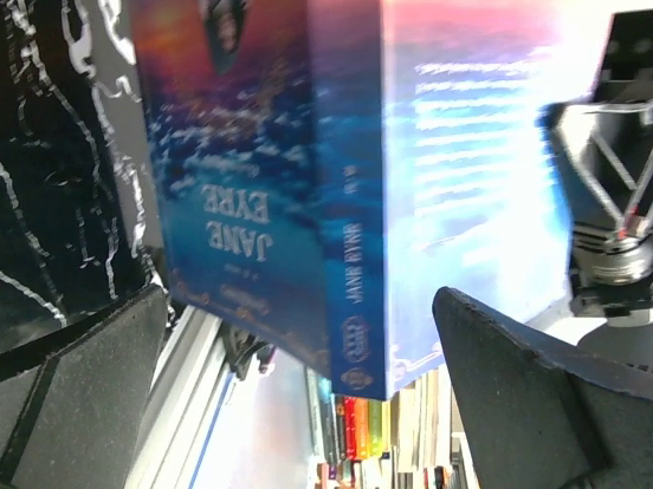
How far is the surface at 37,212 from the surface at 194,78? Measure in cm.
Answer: It's about 8.7 centimeters.
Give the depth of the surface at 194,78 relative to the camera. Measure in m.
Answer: Close to 0.184 meters.
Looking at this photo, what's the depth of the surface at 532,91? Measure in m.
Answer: The camera is 0.187 meters from the surface at 532,91.
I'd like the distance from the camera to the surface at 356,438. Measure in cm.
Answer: Around 85.4 centimeters.
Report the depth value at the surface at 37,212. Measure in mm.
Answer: It's roughly 188 millimeters from the lens.
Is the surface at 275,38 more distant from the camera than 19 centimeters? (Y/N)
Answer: N
